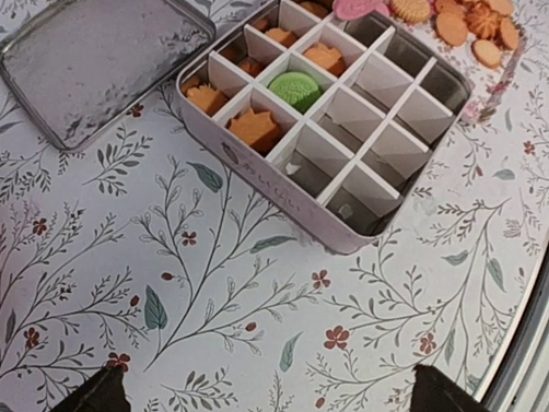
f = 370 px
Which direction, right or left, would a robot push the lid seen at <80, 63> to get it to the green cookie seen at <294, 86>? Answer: right
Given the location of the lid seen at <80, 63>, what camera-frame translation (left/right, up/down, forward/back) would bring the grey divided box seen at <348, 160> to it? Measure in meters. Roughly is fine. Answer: left 0.23, then up 0.10, then forward 0.06
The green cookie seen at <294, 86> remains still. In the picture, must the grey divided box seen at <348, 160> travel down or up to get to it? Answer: up
